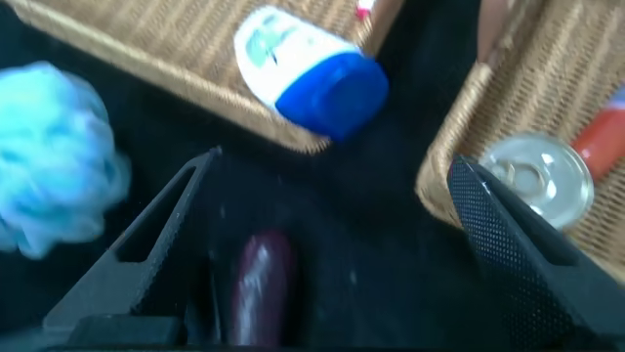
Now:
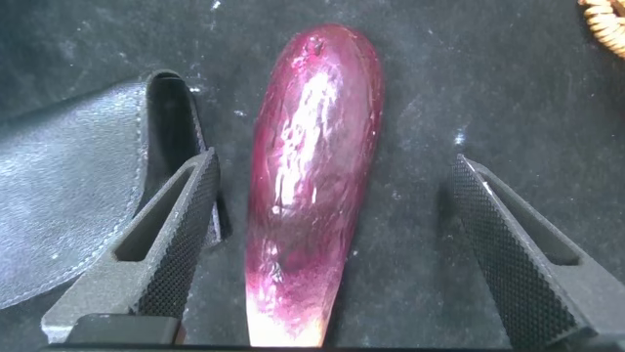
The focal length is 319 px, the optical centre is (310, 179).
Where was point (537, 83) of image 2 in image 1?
[398, 242]
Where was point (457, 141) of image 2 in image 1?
[354, 279]
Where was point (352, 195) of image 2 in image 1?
[280, 315]
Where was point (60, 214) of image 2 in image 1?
hidden
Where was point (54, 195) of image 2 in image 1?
hidden
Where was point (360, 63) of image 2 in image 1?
[281, 248]
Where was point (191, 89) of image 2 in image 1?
[212, 256]
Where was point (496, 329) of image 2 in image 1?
out of view
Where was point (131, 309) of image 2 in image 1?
on the gripper
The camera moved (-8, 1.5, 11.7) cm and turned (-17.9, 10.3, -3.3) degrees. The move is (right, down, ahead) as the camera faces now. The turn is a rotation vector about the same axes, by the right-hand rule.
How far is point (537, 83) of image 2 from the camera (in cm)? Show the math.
Match in image 1: (398, 242)
Lens distortion: small
With the camera's turn undone = (398, 242) rotated by (17.9, -10.3, 3.3) degrees = (337, 144)
Shift in x = 337 - 537 = -200 px
Pixels from centre = 337 - 310 = 27 px
Depth = (focal length × move right - pixels from centre × move ahead) / shift = (319 × (-8) - 27 × 11.7) / (-200) = (-2552 - 315.9) / (-200) = -2867.9 / (-200) = 14.3 cm
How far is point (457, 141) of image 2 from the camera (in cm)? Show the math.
Match in image 1: (354, 279)
Lens distortion: small
With the camera's turn undone = (354, 279) rotated by (17.9, -10.3, 3.3) degrees = (293, 176)
Shift in x = 293 - 457 = -164 px
Pixels from centre = 293 - 310 = -17 px
Depth = (focal length × move right - pixels from centre × move ahead) / shift = (319 × (-8) - (-17) × 11.7) / (-164) = (-2552 - (-198.9)) / (-164) = -2353.1 / (-164) = 14.3 cm
